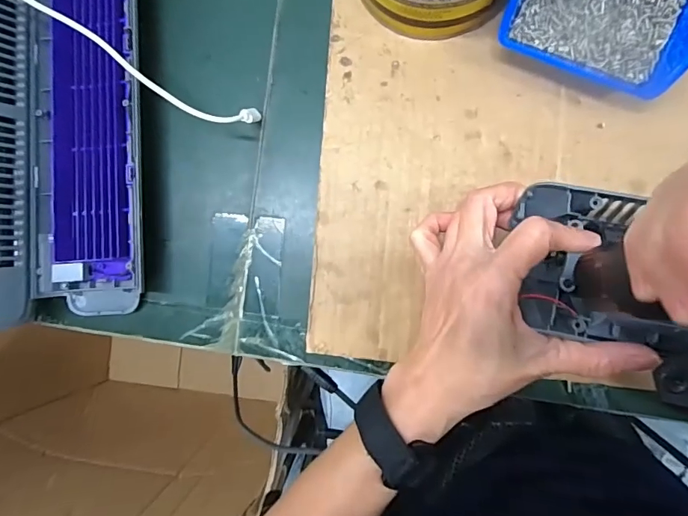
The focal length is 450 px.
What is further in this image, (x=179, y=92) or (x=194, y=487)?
(x=194, y=487)

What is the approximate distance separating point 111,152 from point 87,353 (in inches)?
30.95

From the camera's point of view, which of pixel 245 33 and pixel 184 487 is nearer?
pixel 245 33

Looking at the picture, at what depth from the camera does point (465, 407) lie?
10.24 inches

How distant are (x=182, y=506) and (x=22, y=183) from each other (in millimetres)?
504

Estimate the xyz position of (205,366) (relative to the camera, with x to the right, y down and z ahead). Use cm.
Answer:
(-31.8, 24.4, 105.4)

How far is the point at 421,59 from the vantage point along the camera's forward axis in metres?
0.31

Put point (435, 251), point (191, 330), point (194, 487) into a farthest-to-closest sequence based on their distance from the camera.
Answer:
point (194, 487) → point (191, 330) → point (435, 251)

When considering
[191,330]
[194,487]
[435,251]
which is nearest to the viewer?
[435,251]

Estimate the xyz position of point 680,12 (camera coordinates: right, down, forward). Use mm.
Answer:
(212, -155, 272)

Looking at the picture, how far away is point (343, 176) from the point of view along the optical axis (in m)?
0.32

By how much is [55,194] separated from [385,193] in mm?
239

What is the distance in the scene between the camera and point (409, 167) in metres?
0.31

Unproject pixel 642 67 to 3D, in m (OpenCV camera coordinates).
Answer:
(0.192, -0.123, 0.281)

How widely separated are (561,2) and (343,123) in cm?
16.7

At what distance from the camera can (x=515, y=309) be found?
0.821 feet

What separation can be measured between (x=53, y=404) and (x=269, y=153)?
82.3 cm

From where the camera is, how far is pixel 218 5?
1.078ft

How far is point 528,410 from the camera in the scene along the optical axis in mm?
373

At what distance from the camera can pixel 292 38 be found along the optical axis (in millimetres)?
321

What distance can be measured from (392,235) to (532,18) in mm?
172

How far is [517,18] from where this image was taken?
286 mm
